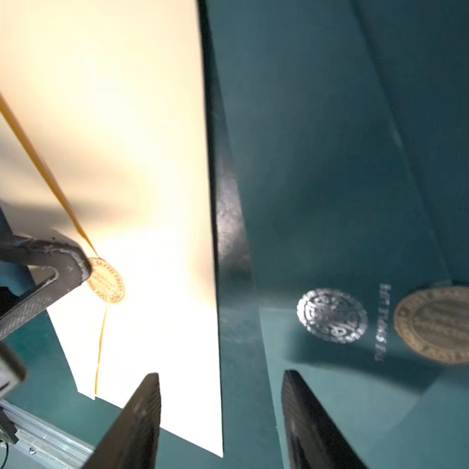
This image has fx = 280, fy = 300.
Determine the displacement, expressed in the gripper frame, that brings the fingertips to the gold seal at [104, 280].
=> The TCP reaches the gold seal at [104, 280] after a tool-frame translation of 5.3cm to the left, 1.1cm up and 4.4cm forward.
